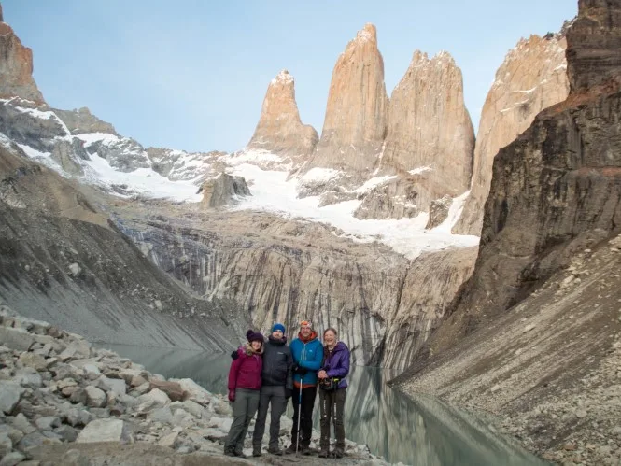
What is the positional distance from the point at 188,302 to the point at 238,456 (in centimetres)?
4967

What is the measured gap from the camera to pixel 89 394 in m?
9.97

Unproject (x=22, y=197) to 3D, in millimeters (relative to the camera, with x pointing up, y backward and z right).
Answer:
(2950, -49849, -23924)

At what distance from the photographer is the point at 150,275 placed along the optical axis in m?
56.0

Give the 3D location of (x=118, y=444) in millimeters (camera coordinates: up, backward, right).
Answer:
(-2724, -7714, -2472)

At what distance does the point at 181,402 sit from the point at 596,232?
2932 centimetres

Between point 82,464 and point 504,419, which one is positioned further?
point 504,419

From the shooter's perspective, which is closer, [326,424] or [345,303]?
[326,424]

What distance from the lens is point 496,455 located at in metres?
16.2

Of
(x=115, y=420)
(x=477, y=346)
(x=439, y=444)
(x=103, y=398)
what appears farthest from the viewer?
(x=477, y=346)

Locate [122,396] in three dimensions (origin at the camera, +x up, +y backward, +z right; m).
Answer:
(-2.97, -10.91, -3.41)

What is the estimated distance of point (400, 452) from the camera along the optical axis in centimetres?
1756

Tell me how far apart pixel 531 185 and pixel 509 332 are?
15.3m

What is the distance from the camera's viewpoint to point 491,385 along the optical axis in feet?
83.0

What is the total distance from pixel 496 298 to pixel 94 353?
2913cm

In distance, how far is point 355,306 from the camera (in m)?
70.4

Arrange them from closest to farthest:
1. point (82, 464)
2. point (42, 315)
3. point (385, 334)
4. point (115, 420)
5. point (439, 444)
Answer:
point (82, 464) → point (115, 420) → point (439, 444) → point (42, 315) → point (385, 334)

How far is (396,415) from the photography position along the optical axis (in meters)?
25.4

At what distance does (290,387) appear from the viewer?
9.69 metres

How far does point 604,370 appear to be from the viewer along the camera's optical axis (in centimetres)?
1952

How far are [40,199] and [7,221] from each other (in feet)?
22.7

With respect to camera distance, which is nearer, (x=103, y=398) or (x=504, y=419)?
(x=103, y=398)

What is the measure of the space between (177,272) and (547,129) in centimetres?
4406
